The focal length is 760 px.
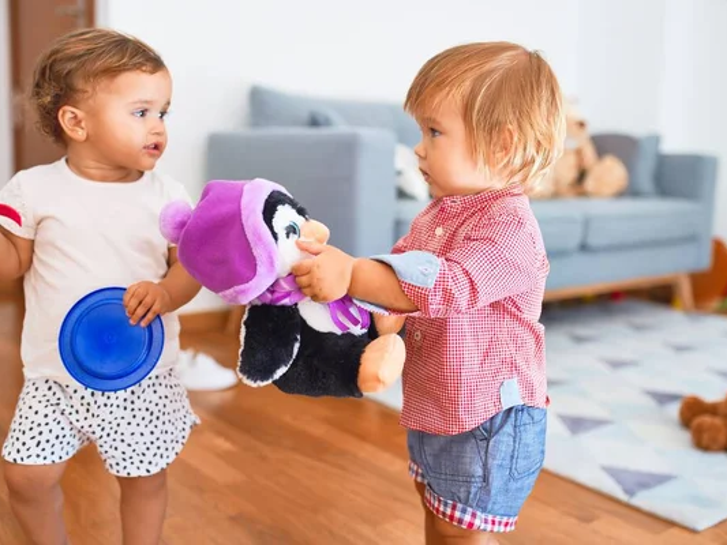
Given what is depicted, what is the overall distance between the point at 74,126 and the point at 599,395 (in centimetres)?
163

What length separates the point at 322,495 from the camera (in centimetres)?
146

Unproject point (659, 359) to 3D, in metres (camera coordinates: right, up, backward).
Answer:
(1.00, -0.29, -2.58)

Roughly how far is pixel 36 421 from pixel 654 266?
290 cm

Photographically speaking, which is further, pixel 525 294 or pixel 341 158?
pixel 341 158

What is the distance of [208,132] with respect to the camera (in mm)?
2703

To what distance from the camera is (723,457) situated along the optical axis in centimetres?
174

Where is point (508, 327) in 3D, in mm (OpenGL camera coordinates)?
(171, -65, -905)

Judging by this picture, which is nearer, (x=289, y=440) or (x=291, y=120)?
(x=289, y=440)

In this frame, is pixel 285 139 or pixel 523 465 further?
pixel 285 139

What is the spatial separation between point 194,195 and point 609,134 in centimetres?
212

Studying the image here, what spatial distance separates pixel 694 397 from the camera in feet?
6.34

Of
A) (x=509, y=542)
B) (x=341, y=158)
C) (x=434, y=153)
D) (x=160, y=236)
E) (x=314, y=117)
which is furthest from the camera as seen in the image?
(x=314, y=117)

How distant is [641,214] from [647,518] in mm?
1963

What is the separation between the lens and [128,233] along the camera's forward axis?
1.01m

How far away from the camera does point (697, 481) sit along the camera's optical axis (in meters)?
1.59

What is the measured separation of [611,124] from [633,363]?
215 cm

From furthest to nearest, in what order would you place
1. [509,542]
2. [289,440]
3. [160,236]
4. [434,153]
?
1. [289,440]
2. [509,542]
3. [160,236]
4. [434,153]

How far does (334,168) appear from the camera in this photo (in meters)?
2.20

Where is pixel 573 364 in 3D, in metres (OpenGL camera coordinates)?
(0.67, -0.30, -2.46)

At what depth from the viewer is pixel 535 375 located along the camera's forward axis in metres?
0.93

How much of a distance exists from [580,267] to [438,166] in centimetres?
221

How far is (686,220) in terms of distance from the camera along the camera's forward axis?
3.41 m
